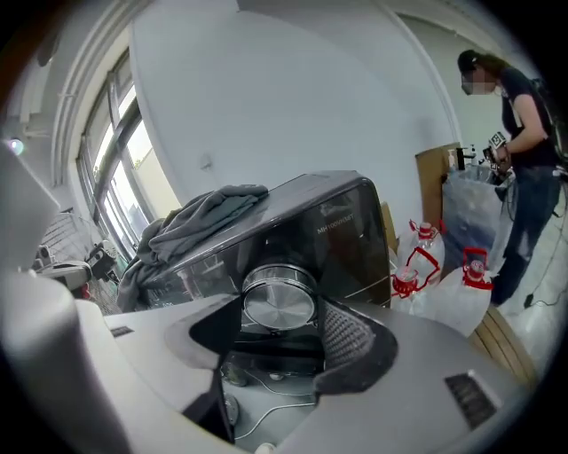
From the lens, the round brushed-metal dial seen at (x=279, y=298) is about four inches away.
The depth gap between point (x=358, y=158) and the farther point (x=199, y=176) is five inches.
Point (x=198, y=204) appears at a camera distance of eight inches.
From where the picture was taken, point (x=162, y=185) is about forty-six inches away.
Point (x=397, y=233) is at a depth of thirty-three inches.
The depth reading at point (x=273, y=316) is four inches.
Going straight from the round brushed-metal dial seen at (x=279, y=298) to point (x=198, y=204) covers eight inches.
